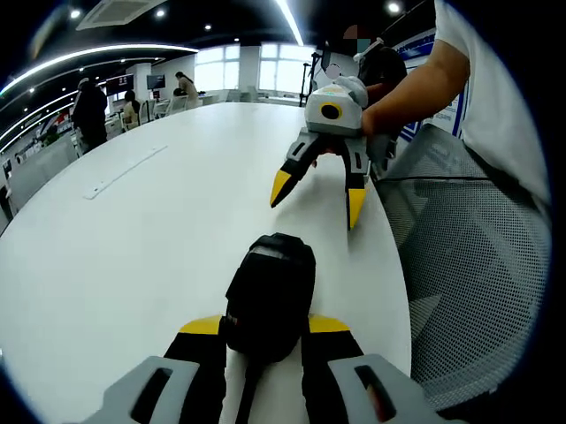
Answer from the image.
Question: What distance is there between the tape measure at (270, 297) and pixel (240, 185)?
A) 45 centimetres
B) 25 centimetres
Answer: B)

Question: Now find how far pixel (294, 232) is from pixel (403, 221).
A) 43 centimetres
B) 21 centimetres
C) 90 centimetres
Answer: B)

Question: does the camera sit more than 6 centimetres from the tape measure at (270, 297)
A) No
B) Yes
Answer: B)

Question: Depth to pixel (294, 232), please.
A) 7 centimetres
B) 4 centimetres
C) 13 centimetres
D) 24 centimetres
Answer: D)

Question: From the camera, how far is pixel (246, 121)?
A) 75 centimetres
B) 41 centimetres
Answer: A)

